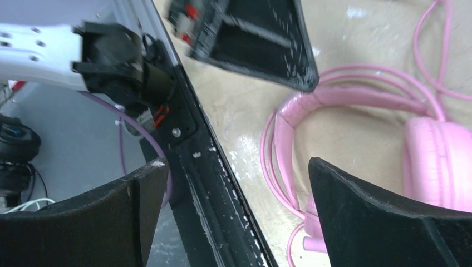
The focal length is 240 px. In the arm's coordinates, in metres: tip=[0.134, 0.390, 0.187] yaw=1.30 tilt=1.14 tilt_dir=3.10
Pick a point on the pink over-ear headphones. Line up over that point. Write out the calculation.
Pink over-ear headphones: pixel (438, 139)
Spot straight below the gripper: (300, 173)
Offset right in the picture ≈ 0.123 m
Offset up in the picture ≈ 0.019 m
Picture right, in the arm's axes = (cos(yaw), sin(yaw)) = (cos(1.30), sin(1.30)) = (0.267, 0.964)
Picture up, in the arm's axes = (-sin(yaw), cos(yaw)) = (-0.964, 0.267)
Move = offset right × picture right + offset up × picture up = 0.123 × (0.267, 0.964) + 0.019 × (-0.964, 0.267) = (0.015, 0.124) m
Target = tip + move = (0.134, 0.390) + (0.015, 0.124) = (0.149, 0.514) m
Distance to move = √(0.015² + 0.124²) = 0.125 m
Already lined up (within 0.02 m)? 0.125 ≥ 0.02, so no
